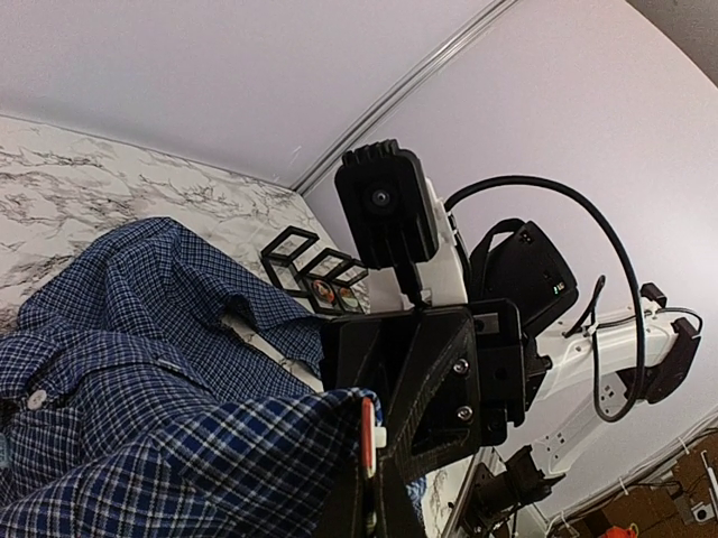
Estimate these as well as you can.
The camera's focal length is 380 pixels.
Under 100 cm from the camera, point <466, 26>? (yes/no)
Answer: yes
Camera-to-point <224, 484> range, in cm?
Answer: ~10.1 cm
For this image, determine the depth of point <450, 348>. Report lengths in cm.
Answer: ~13.9 cm
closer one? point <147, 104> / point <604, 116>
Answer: point <147, 104>
